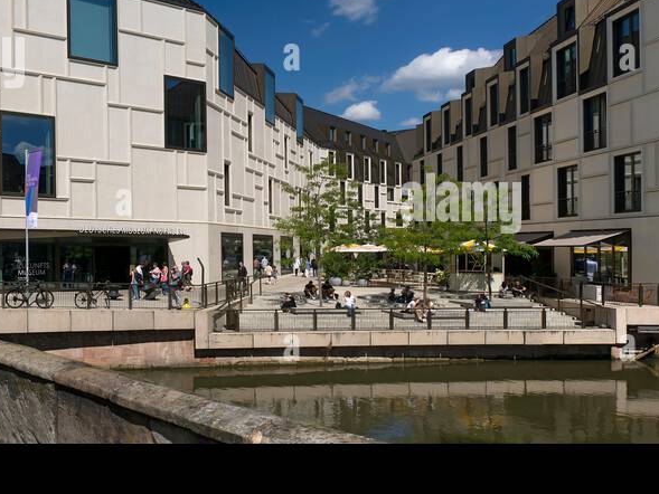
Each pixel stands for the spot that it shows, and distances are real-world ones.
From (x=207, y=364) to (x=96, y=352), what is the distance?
3.18 m

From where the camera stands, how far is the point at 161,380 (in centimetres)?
1951

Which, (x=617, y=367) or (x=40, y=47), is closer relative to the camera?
(x=617, y=367)

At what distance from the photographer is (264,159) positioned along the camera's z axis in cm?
4174

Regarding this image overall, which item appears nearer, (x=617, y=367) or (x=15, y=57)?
(x=617, y=367)

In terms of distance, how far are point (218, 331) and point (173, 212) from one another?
12.4 meters

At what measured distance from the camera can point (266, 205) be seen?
1648 inches

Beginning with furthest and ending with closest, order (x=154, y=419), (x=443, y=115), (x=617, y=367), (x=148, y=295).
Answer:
1. (x=443, y=115)
2. (x=148, y=295)
3. (x=617, y=367)
4. (x=154, y=419)

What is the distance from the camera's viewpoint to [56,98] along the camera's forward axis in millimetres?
29842

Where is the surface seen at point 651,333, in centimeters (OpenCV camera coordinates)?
(1047, 284, 1976)

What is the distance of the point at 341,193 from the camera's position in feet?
124

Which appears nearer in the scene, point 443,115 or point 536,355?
point 536,355

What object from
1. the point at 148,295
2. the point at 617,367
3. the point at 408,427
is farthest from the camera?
the point at 148,295

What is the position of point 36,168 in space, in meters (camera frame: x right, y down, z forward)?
(-9.36, -2.58, 24.08)

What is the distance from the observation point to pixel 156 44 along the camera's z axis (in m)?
31.7

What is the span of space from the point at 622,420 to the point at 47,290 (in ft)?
54.3

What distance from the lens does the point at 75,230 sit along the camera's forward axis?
30.0 meters

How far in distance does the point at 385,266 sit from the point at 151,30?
57.9 feet

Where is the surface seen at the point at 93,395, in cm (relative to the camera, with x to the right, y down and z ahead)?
(-135, 88, 423)

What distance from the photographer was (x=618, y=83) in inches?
938

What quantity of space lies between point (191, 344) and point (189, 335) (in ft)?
0.92

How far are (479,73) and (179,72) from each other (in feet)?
60.2

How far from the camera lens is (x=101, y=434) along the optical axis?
4252 millimetres
